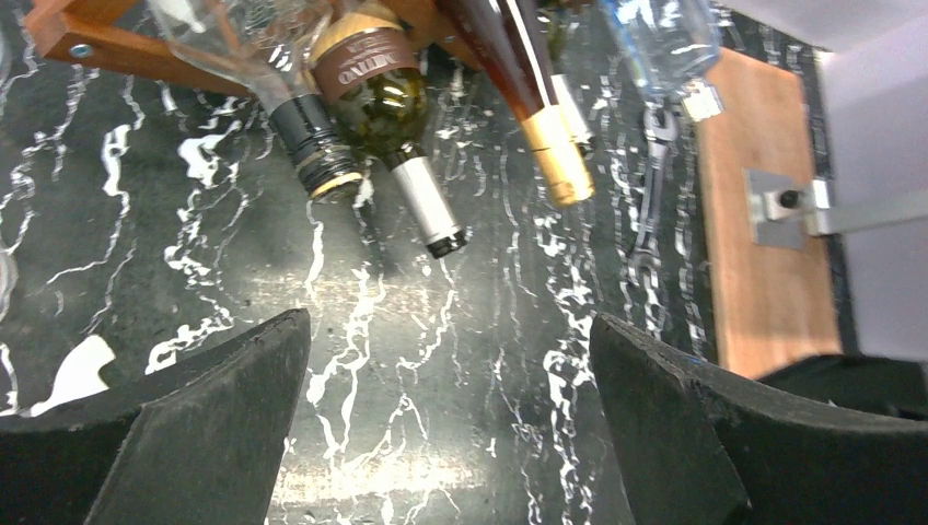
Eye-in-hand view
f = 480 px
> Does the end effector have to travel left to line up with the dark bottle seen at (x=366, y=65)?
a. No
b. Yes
b
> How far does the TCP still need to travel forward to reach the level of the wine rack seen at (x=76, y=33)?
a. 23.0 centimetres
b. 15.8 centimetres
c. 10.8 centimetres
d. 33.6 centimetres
c
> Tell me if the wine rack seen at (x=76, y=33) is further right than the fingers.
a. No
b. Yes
a
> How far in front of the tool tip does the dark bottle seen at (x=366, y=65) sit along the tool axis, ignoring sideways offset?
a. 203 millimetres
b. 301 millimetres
a
